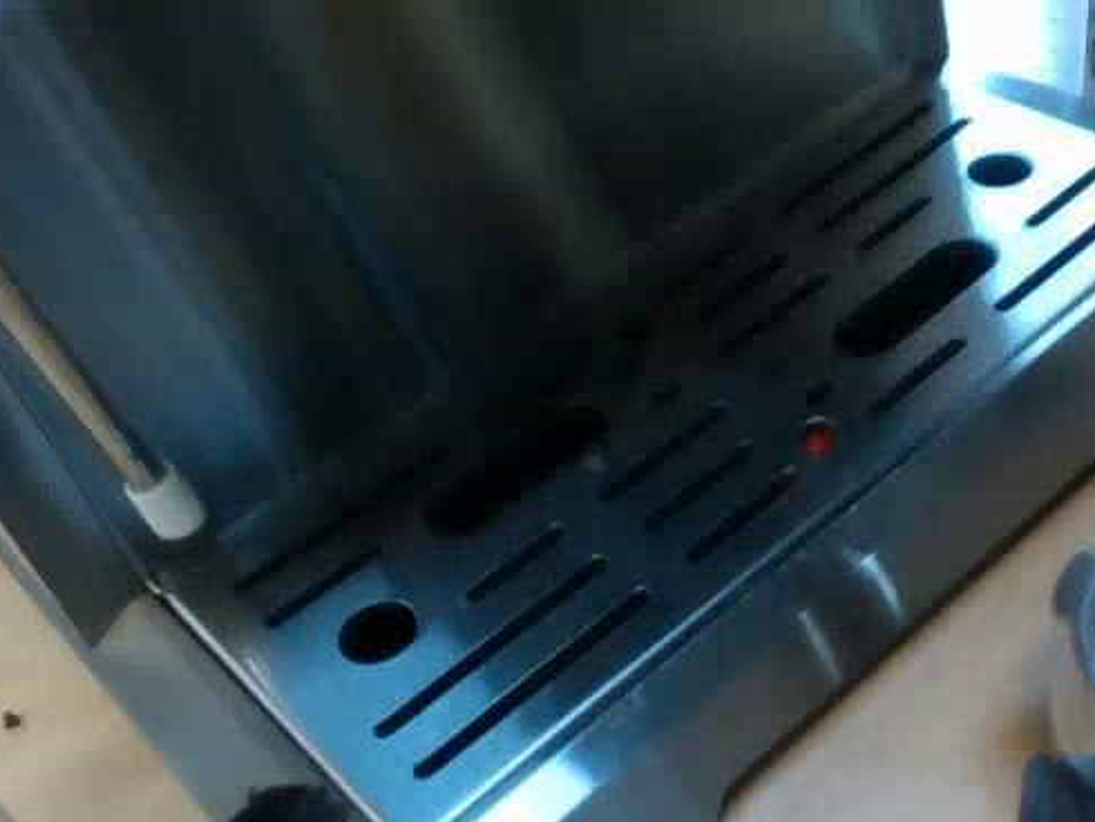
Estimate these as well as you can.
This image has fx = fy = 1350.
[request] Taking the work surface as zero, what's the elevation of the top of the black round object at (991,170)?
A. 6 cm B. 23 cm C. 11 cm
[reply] A.
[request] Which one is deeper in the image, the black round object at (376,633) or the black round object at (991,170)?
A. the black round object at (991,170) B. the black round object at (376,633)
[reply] A.
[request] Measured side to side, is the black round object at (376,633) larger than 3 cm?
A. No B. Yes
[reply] A.
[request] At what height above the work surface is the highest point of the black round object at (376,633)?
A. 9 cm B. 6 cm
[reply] B.
